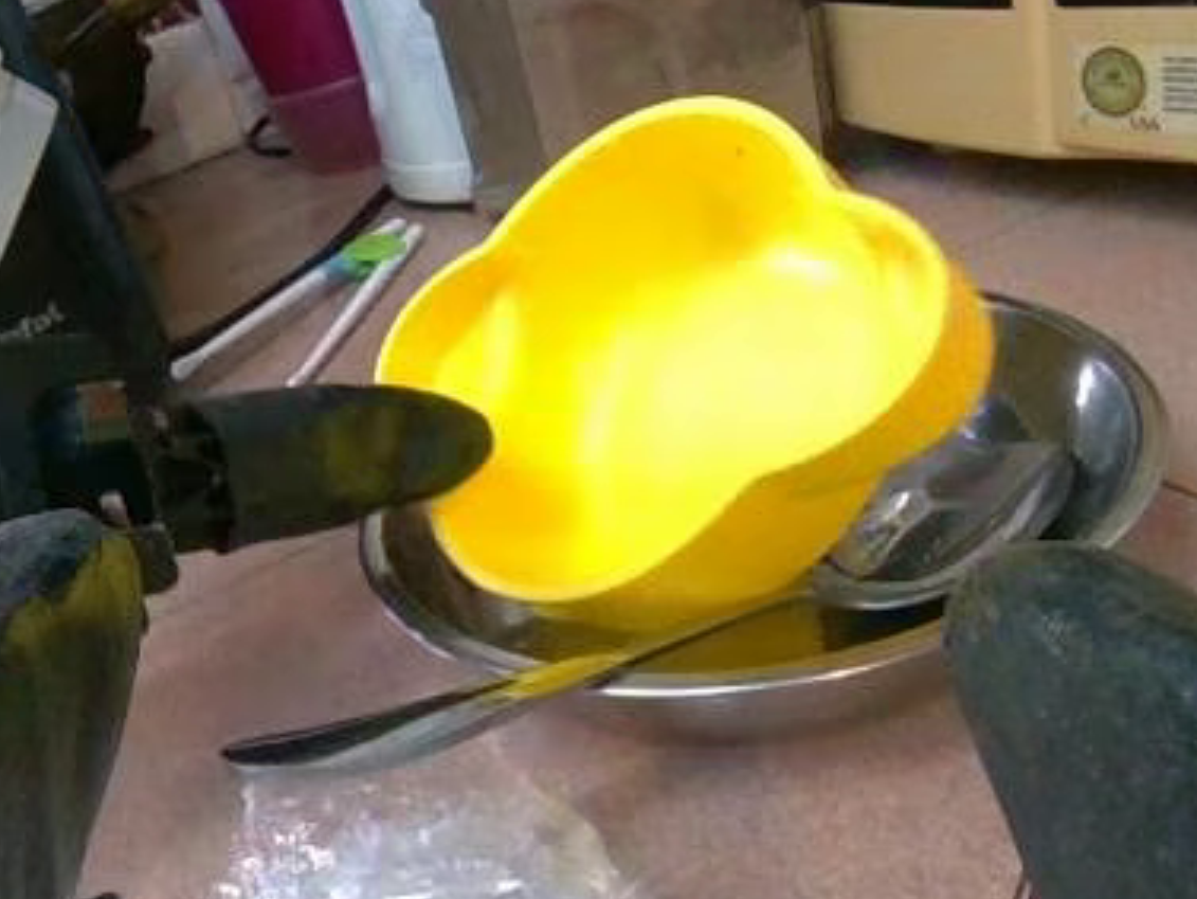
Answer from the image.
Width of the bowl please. 4.0 inches
